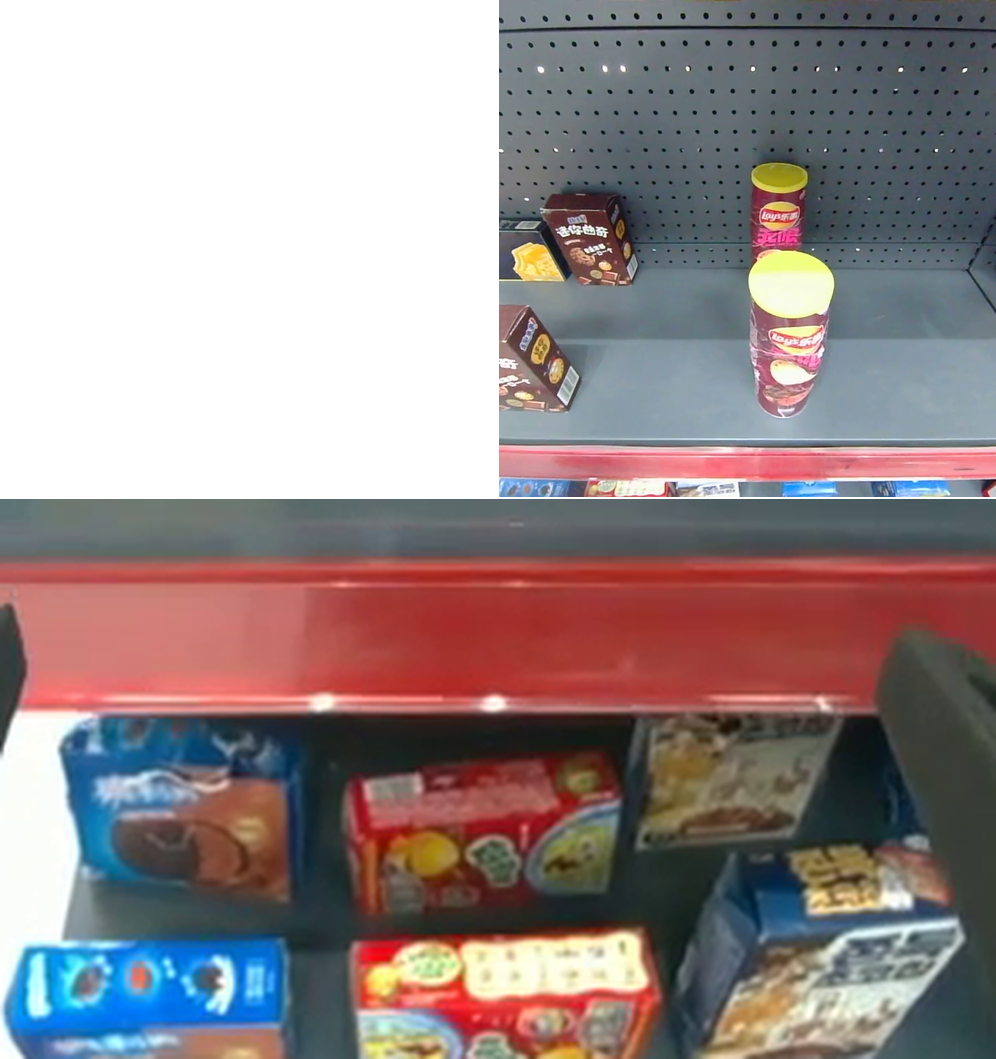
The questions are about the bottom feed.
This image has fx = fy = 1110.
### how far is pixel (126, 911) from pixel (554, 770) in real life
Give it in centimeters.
27.6 cm

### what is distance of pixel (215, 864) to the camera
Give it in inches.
25.9 in

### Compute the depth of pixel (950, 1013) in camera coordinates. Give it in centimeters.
66.3 cm

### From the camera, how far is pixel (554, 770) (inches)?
25.2 in

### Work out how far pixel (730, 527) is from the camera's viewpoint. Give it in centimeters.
29.5 cm

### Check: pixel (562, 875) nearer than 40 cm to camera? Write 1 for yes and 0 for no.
0

